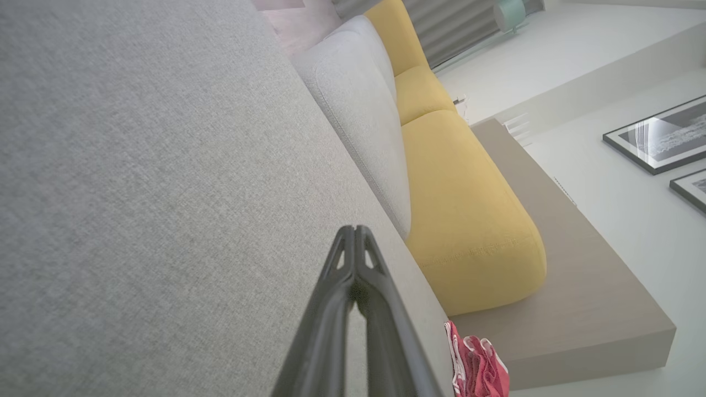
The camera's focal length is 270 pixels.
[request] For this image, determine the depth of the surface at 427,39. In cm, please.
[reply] roughly 324.5 cm
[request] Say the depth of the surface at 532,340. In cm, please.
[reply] roughly 78.3 cm
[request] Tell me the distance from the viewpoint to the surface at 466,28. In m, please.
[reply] roughly 3.123 m
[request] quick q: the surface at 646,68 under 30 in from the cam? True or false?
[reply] false
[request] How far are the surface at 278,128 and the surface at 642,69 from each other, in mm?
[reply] roughly 2408 mm
